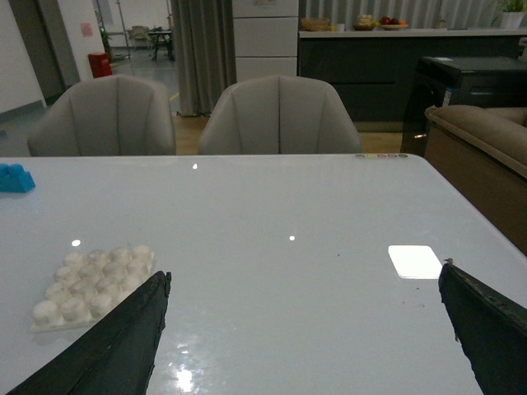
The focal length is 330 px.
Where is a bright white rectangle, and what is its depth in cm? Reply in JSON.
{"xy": [414, 261], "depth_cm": 50.8}
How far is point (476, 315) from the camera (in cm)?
8.3
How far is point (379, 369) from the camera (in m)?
0.353
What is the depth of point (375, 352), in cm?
37.0
